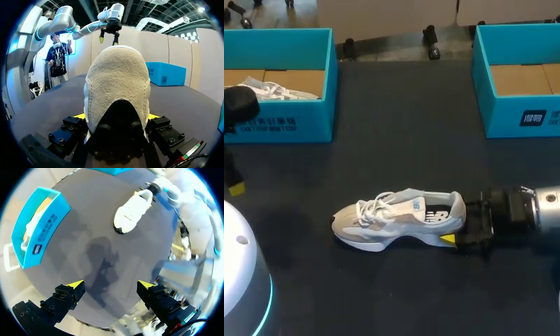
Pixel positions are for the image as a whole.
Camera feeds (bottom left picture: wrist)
[request] Estimate depth: the shoe near x=132, y=211.
[reply] 26.0 centimetres
[request] Depth of pixel x=113, y=246 from the viewer?
[reply] 34.1 centimetres
[request] Find the distance between pixel x=121, y=195 and the camera.
[reply] 33.0 centimetres
[request] In this picture, how far from the camera is pixel x=74, y=234?
[reply] 30.6 centimetres
[request] Any idea how far the shoe near x=132, y=211 is from pixel x=74, y=234?
[reply] 27.9 centimetres
[request] In terms of depth, which comes first from the camera: pixel x=152, y=254 or pixel x=81, y=208?
[reply] pixel x=81, y=208
[request] So how far away from us is pixel x=75, y=207 in this picture?
[reply] 29.5 centimetres
[request] Can you estimate how far pixel x=134, y=269 is from pixel x=121, y=195?
[reply] 42.6 centimetres
